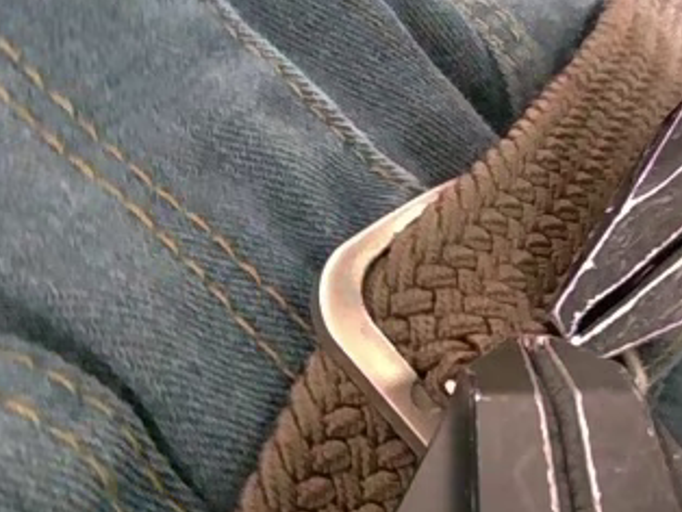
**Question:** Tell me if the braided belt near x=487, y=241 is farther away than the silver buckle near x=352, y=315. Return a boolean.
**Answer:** true

